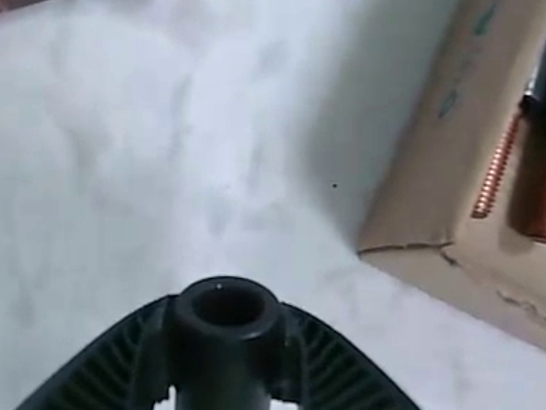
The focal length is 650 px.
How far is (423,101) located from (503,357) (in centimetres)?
7.1

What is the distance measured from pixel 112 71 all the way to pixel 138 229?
0.040 m

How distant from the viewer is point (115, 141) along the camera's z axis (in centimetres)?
16.1

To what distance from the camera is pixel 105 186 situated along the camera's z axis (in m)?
0.159

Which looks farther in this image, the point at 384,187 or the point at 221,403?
the point at 384,187

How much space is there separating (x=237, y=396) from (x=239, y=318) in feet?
0.050

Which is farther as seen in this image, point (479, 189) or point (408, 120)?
point (408, 120)

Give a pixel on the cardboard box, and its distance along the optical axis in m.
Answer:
(436,114), 0.157 m

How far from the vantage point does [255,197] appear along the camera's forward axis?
0.541 ft

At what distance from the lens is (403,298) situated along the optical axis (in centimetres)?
16.8

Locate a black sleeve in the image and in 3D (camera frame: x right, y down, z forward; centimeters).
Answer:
(221, 402), at (-1.0, 3.7, 11.9)

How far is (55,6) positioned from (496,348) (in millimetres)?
142

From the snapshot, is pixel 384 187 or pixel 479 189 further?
pixel 384 187

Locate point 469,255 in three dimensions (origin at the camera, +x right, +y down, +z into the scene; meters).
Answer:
(0.051, 0.013, 0.169)

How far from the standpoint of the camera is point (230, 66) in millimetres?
168

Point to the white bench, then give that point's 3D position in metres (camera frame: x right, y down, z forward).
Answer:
(78,186), at (-0.048, -0.005, 0.158)

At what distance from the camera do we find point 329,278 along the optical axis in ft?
0.542

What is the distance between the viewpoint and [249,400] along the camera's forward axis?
12.1 cm

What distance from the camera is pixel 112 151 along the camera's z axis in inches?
6.33

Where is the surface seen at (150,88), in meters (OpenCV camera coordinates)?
(-0.031, -0.029, 0.164)
